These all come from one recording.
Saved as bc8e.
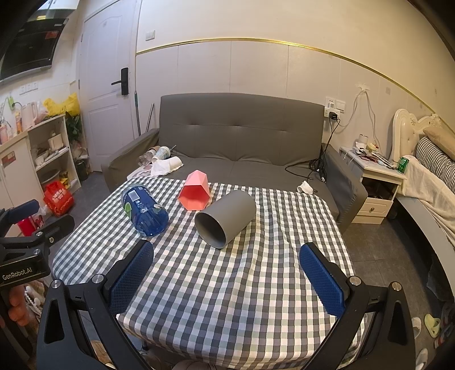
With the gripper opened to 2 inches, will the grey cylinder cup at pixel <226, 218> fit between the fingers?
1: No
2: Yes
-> 1
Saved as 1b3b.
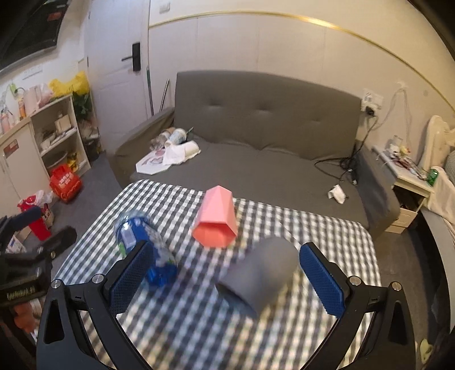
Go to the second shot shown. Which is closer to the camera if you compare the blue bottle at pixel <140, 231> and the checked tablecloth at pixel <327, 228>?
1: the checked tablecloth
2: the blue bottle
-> 2
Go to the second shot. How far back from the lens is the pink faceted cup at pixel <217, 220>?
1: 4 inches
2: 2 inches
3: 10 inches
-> 3
